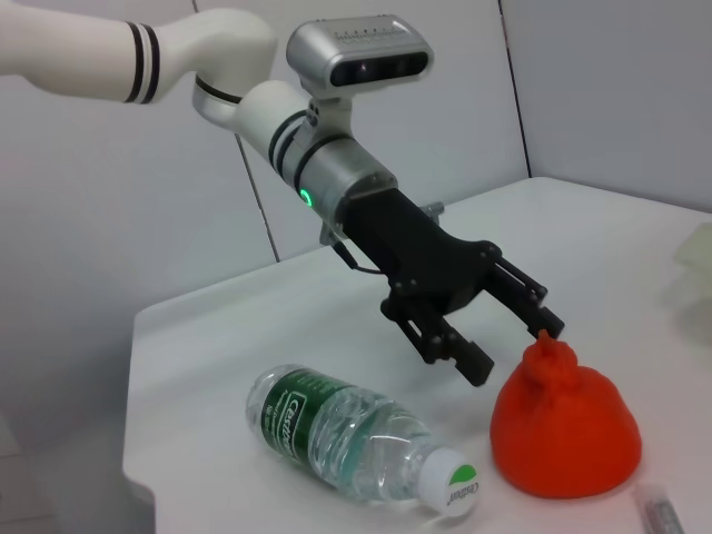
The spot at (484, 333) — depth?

approx. 57.4 centimetres

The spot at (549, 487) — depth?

approx. 36.7 centimetres

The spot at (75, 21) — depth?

approx. 45.2 centimetres

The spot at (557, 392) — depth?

approx. 37.6 centimetres

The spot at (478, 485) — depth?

approx. 36.0 centimetres

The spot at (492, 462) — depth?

approx. 41.2 centimetres

